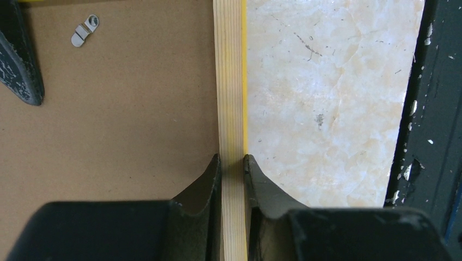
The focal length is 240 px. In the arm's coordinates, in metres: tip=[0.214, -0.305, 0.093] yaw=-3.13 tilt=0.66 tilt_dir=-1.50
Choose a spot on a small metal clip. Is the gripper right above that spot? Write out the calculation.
Small metal clip: pixel (85, 28)
Spot straight below the gripper: (234, 160)
Offset right in the picture ≈ -0.104 m
Offset up in the picture ≈ 0.085 m
Picture right, in the arm's axes = (cos(yaw), sin(yaw)) = (cos(-3.13), sin(-3.13)) = (-1.000, -0.012)
Picture up, in the arm's axes = (-sin(yaw), cos(yaw)) = (0.012, -1.000)
Move = offset right · picture right + offset up · picture up = -0.104 · (-1.000, -0.012) + 0.085 · (0.012, -1.000) = (0.105, -0.084) m
New position = tip + move = (0.214, -0.305) + (0.105, -0.084) = (0.319, -0.389) m
Distance to move = √(0.105² + (-0.084)²) = 0.134 m
Lined up (within 0.02 m)? 0.134 ≥ 0.02, so no
